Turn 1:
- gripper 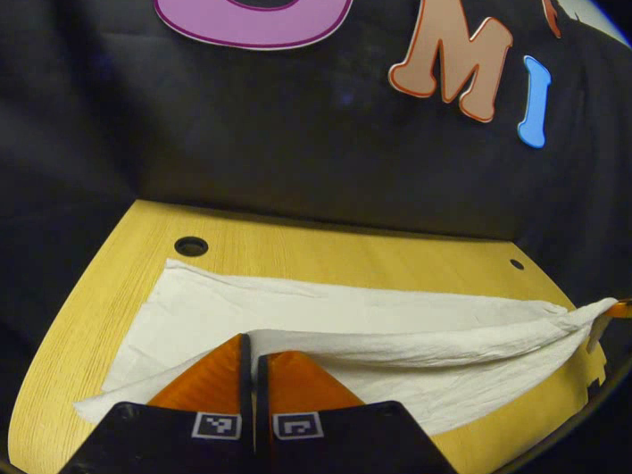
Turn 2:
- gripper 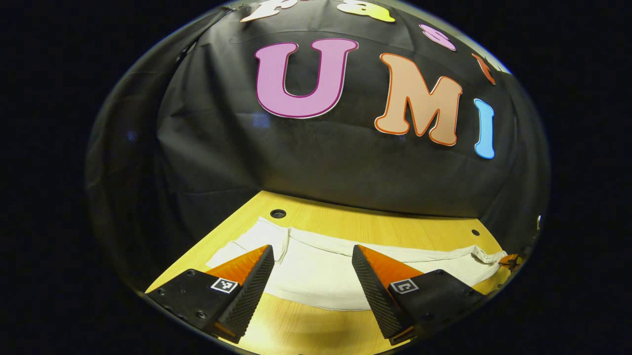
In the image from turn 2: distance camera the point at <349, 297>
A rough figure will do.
The range from the camera to the point at <349, 297> is 19 cm.
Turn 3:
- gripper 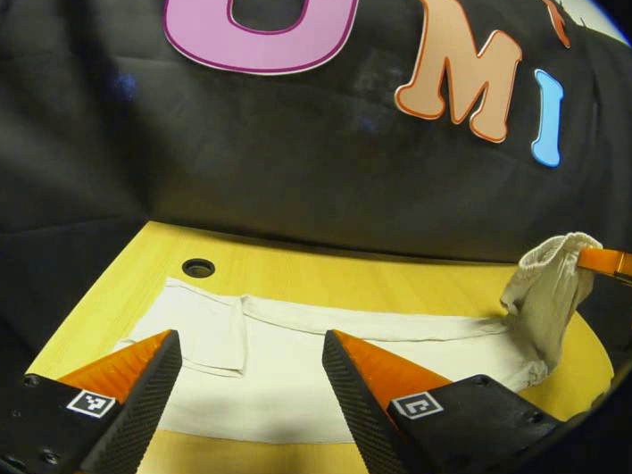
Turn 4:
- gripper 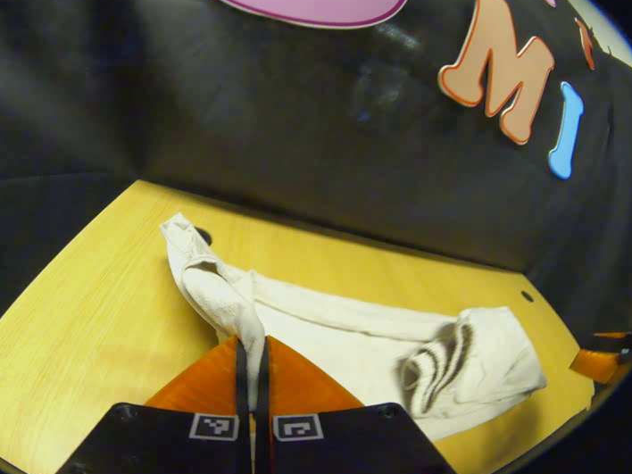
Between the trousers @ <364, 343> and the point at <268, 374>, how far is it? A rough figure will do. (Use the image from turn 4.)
In the real scene, the point at <268, 374> and the trousers @ <364, 343> are separated by 13 cm, point to point.
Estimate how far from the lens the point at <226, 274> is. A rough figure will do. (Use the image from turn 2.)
The point at <226, 274> has a depth from the camera of 7 cm.
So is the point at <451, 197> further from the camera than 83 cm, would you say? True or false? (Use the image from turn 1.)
False.
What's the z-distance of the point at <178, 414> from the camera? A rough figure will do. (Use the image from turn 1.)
The point at <178, 414> sits 6 cm from the camera.
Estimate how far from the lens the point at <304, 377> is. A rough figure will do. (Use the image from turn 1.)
The point at <304, 377> has a depth from the camera of 10 cm.
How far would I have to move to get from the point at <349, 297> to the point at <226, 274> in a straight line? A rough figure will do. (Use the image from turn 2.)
Between the point at <349, 297> and the point at <226, 274>, the distance is 23 cm.
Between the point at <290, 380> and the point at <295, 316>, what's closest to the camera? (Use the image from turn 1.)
Of the point at <290, 380> and the point at <295, 316>, nearest the camera position is the point at <290, 380>.
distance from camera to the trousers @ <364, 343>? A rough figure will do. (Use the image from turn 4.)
The camera depth at the trousers @ <364, 343> is 21 cm.
